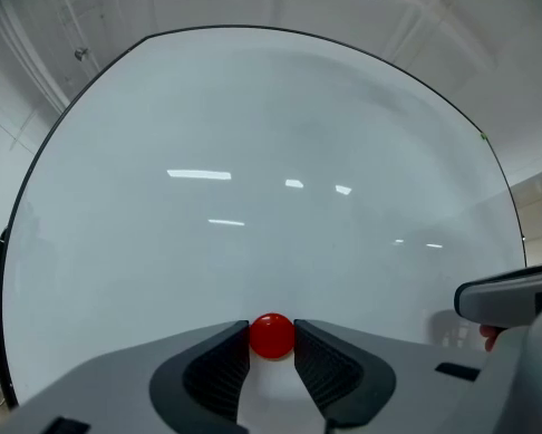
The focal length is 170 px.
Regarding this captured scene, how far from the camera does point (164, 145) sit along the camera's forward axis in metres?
0.151

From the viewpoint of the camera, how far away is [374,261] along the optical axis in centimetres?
12.2

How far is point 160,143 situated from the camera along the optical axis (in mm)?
152

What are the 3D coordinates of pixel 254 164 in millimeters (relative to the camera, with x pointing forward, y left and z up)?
(144, 14, 46)

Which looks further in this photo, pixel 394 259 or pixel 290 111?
pixel 290 111

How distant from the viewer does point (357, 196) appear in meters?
0.139

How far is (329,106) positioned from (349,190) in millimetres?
113

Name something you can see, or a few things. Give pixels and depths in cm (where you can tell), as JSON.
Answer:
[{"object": "small red magnet", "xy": [271, 334]}, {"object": "whiteboard", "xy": [258, 153], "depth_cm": 14.8}]

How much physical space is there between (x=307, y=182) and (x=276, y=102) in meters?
0.110

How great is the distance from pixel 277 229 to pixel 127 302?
0.445ft

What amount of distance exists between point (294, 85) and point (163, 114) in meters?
0.161

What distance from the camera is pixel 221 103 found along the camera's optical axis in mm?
173

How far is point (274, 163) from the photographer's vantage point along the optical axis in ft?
0.477

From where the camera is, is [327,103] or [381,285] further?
[327,103]

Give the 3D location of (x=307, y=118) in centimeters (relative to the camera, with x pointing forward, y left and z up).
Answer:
(16.7, -3.7, 10.5)

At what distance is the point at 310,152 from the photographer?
0.152 meters

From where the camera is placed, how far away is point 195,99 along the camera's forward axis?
17.5 cm
